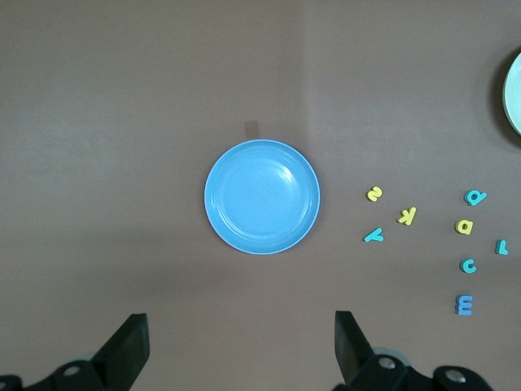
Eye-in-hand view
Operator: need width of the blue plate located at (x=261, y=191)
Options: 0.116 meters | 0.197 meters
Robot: 0.197 meters
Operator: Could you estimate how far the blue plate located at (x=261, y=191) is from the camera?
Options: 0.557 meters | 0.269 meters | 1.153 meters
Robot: 0.557 meters
